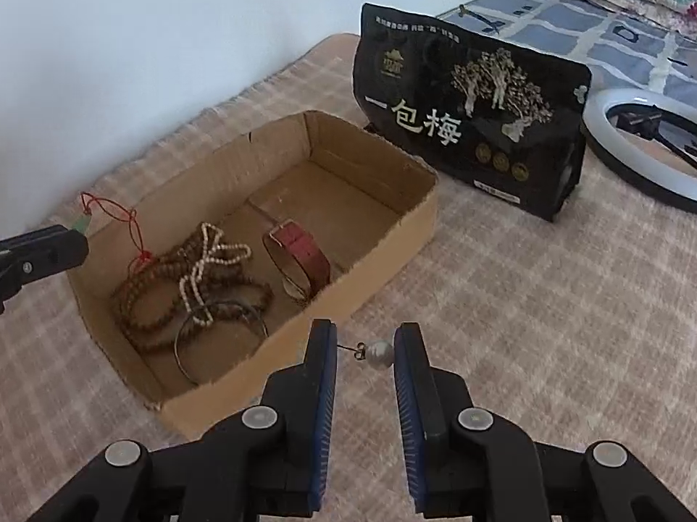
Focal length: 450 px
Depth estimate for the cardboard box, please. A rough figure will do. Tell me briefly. Estimated at 40 centimetres.
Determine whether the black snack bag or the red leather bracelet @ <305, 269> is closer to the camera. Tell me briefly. the red leather bracelet
